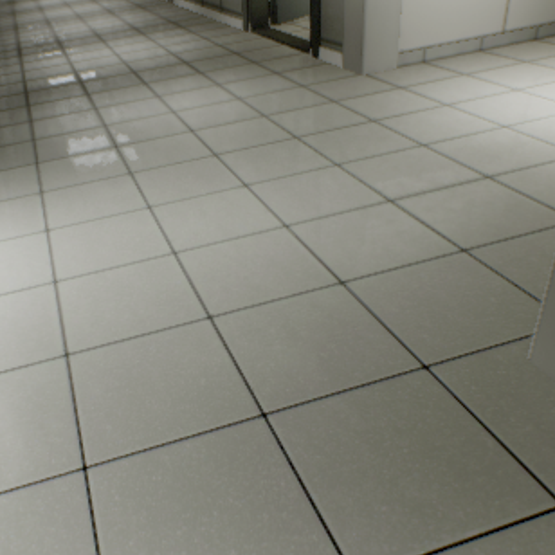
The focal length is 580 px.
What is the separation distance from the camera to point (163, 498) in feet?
4.46

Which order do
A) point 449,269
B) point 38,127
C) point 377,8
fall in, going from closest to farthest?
point 449,269 < point 38,127 < point 377,8

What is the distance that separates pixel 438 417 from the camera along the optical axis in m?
1.58

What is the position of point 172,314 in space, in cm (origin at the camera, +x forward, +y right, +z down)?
(201, -38, 13)

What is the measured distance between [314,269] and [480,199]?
0.90 metres

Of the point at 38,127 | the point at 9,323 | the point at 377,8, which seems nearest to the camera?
the point at 9,323

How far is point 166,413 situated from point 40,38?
294 inches

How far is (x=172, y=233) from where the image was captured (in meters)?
2.53

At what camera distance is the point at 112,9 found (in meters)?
9.27

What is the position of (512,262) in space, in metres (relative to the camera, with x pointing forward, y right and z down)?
(2.22, 0.82, -0.05)

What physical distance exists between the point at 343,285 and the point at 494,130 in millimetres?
1745

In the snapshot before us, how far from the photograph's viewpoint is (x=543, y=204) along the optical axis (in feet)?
8.50

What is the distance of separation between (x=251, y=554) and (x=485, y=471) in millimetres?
591

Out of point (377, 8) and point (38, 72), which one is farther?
point (38, 72)

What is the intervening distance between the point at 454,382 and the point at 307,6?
6.08 meters

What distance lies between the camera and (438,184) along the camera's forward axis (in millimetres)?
2812

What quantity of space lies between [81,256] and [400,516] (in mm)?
1654

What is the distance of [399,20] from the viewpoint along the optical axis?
445 cm

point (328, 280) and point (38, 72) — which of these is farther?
point (38, 72)

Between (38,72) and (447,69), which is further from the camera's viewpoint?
(38,72)

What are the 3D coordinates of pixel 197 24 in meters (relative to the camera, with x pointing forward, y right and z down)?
(7.25, -1.05, -3.17)

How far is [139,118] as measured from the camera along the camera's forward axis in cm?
404

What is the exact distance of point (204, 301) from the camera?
207 cm
